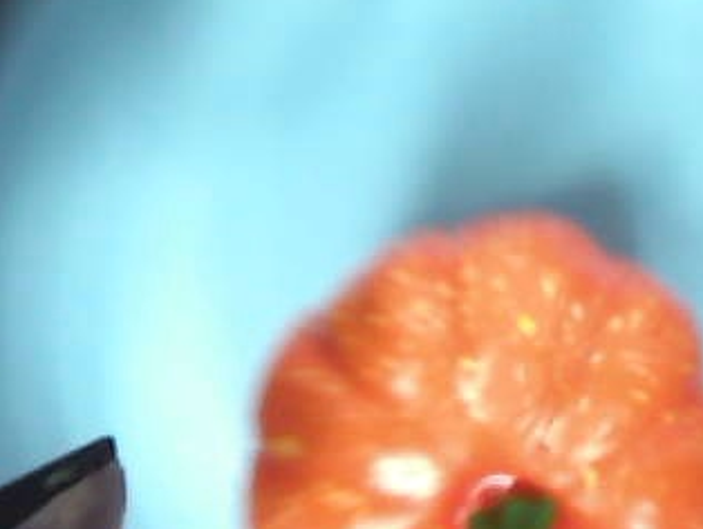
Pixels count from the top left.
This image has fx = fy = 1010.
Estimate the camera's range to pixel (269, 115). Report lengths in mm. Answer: Around 201 mm
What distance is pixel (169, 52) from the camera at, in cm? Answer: Around 19.8 cm
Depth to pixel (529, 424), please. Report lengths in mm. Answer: Around 137 mm
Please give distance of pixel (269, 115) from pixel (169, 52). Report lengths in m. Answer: Around 0.022 m
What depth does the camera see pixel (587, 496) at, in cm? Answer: Around 13.7 cm
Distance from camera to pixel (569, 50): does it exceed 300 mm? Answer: No
